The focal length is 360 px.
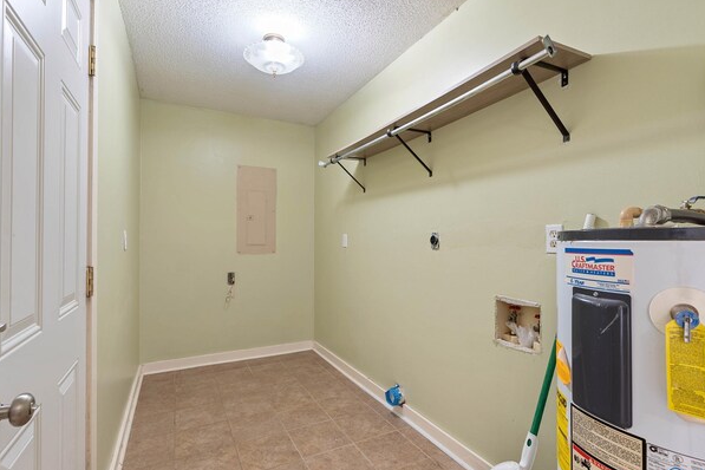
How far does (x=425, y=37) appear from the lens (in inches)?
92.6

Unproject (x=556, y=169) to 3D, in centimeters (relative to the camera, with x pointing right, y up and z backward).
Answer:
(88, 28, -153)

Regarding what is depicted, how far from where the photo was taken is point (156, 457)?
6.79 feet

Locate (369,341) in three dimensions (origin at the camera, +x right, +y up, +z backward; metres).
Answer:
(0.14, -0.89, -2.98)

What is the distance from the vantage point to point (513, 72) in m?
1.39

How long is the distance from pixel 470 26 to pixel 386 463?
248cm

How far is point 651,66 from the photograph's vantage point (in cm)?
123

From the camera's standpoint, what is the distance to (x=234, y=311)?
375 centimetres

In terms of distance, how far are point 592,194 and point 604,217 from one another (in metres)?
0.11

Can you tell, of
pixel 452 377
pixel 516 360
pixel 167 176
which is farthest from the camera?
pixel 167 176

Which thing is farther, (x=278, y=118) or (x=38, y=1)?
(x=278, y=118)

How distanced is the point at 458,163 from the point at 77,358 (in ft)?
6.43

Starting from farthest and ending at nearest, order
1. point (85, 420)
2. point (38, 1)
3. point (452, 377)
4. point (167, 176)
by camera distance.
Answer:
1. point (167, 176)
2. point (452, 377)
3. point (85, 420)
4. point (38, 1)

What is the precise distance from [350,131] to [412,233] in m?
1.37

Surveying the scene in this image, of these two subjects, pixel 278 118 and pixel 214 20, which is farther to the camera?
pixel 278 118

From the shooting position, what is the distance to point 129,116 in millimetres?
2574

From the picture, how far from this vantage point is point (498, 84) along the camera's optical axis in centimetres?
160

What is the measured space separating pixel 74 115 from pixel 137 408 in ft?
7.55

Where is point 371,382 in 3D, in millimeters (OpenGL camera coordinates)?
(156, -1196, -2898)

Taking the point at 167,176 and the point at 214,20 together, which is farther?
the point at 167,176

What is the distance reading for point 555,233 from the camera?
4.98 ft

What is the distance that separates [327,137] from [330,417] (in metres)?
2.67

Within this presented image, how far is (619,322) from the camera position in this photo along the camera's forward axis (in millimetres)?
793
